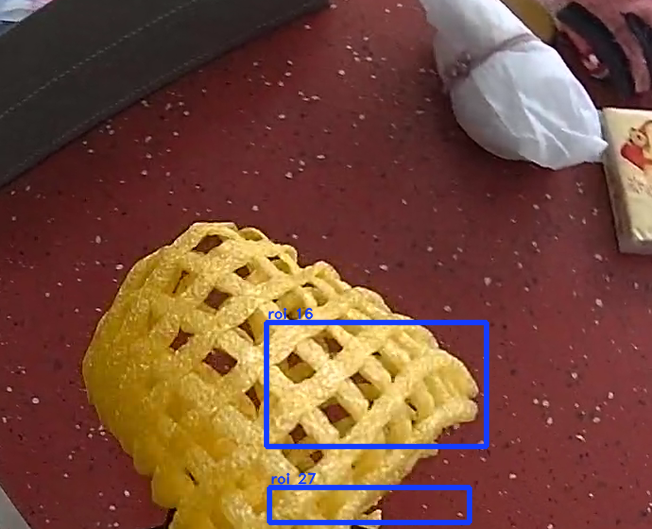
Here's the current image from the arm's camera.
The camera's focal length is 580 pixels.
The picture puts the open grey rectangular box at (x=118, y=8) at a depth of 250 mm.
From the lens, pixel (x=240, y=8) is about 296 mm away.
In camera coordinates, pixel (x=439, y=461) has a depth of 253 mm.
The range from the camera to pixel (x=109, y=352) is 97 mm.
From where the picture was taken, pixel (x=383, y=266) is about 282 mm away.
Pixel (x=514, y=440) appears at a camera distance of 253 mm.
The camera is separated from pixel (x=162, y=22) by 275 mm.
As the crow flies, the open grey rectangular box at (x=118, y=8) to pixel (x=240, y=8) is 71 mm.
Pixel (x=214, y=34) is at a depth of 305 mm.
